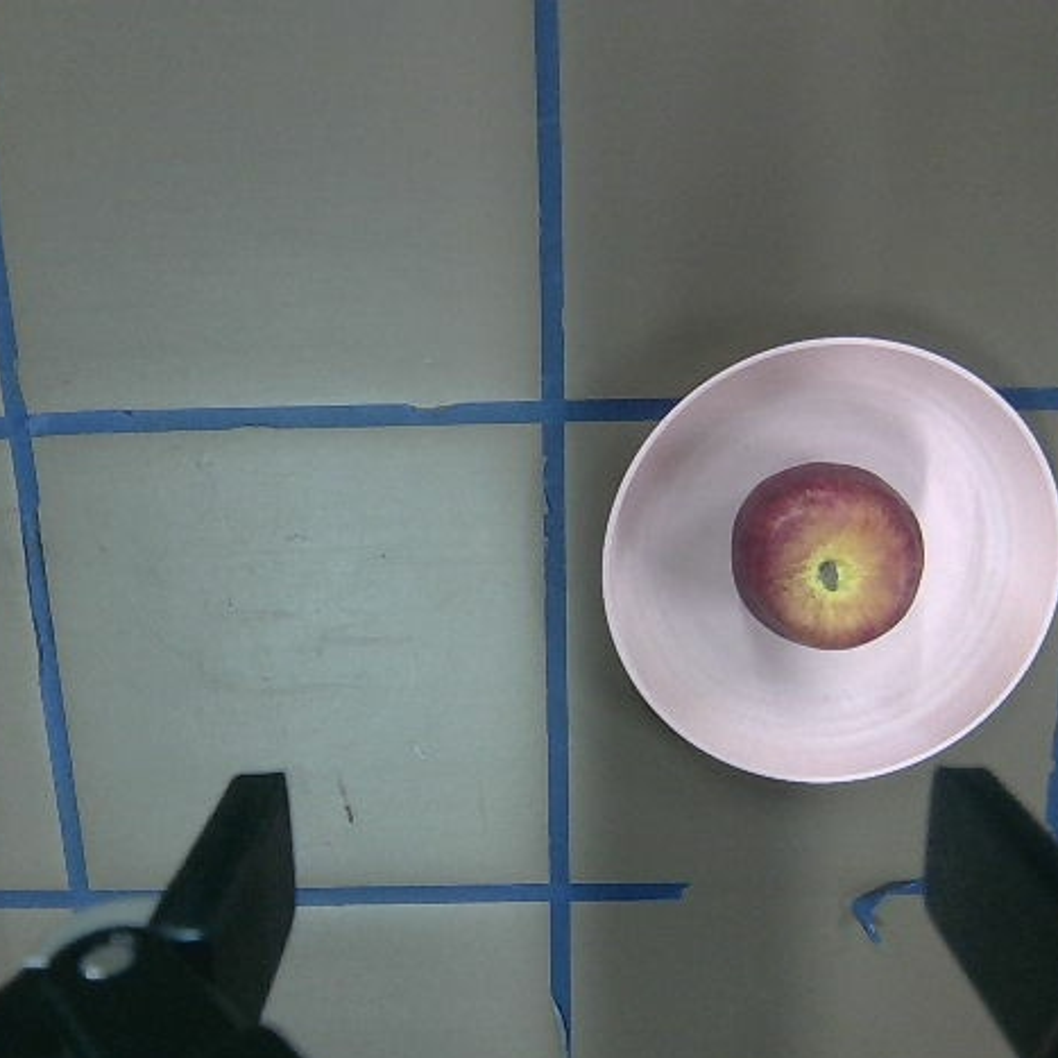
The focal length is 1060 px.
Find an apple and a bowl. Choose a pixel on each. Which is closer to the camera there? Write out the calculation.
Apple: pixel (825, 538), depth ≈ 40.9 cm
Bowl: pixel (775, 707), depth ≈ 49.3 cm
Compare the depths: 40.9 < 49.3
Closer to the camera: apple
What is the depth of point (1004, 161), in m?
0.44
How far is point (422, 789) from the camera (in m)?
0.51
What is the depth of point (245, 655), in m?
0.50
